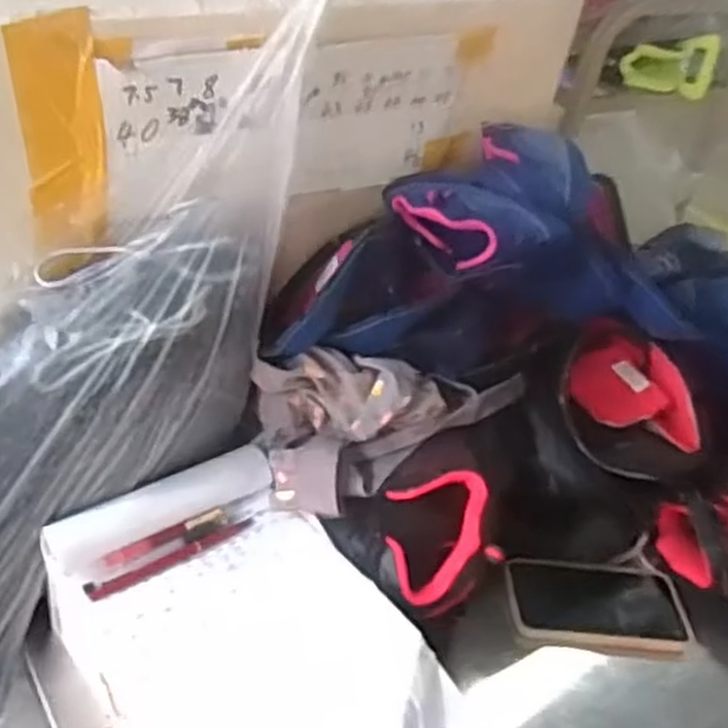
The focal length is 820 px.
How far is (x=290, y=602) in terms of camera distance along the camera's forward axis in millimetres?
615

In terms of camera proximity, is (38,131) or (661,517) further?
(661,517)

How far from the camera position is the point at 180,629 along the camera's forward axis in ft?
1.91

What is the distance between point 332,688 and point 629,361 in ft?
1.59

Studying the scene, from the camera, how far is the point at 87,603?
0.59 metres

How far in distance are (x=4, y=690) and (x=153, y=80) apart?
52.6 cm

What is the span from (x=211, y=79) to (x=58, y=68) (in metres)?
0.12

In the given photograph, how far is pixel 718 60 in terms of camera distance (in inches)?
43.84

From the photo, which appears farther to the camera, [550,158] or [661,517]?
[661,517]

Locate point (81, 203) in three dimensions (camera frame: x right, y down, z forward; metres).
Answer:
(-0.217, -0.123, 0.608)

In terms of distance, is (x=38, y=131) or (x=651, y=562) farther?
(x=651, y=562)

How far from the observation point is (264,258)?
0.65m

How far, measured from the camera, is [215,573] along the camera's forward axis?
0.63m

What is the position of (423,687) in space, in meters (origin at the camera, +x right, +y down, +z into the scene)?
(0.039, 0.217, 0.566)

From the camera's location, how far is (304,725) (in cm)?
54.3

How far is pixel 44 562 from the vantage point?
60.9 centimetres

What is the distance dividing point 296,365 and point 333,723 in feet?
0.95

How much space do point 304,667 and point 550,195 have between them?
17.30 inches

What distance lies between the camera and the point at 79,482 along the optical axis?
0.60 meters

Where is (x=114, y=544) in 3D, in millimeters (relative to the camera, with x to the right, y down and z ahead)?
(-190, 137, 611)

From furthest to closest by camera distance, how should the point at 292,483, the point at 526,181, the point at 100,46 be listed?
the point at 526,181
the point at 292,483
the point at 100,46

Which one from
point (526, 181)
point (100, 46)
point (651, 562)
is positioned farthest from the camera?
point (651, 562)

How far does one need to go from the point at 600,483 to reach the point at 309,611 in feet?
1.09
